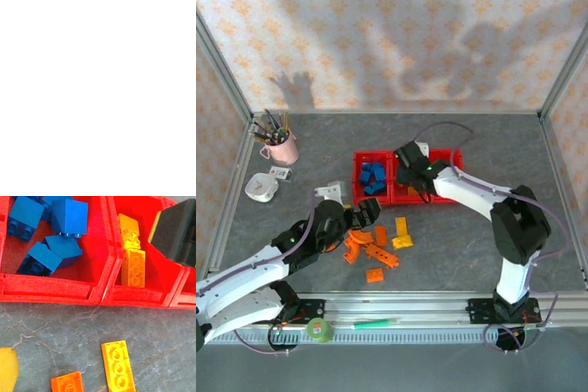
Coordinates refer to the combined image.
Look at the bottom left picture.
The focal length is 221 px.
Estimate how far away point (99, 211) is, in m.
0.27
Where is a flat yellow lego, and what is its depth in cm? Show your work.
Location: (119, 368)
Edge pixels: (105, 372), (131, 367)
Apparent span = sqrt((131 - 105)^2 + (372 - 367)^2) = 26 px
Real span: about 3.4 cm
Depth = focal length * real span / apparent span = 221 * 3.4 / 26 = 28.9 cm
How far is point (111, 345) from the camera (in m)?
0.28
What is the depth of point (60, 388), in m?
0.22
